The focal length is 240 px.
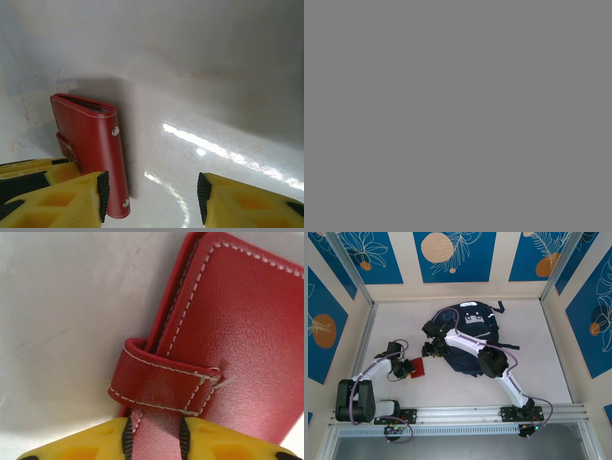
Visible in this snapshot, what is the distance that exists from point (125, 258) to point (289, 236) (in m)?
0.064

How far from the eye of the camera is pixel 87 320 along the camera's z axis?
78 mm

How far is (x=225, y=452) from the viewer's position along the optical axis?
0.073 metres

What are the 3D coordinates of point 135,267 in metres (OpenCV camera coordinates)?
(-0.005, -0.025, 0.076)

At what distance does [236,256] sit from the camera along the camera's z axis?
7.0 centimetres

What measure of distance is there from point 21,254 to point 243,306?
0.067 metres

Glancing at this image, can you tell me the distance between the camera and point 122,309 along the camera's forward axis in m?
0.080

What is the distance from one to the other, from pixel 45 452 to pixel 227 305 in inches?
2.69

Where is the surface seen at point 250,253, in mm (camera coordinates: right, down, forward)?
(29, -27, 70)

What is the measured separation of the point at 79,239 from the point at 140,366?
0.042 m

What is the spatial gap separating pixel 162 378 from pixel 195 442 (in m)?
0.022

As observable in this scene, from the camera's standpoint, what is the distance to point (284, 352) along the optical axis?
8.7 centimetres

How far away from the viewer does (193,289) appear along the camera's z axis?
0.072 metres

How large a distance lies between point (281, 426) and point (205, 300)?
0.069 meters

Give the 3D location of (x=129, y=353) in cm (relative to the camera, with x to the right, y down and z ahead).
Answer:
(-0.7, 0.2, 7.8)

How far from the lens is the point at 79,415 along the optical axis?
0.093 meters

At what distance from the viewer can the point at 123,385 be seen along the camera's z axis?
0.267ft

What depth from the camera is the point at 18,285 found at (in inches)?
2.67
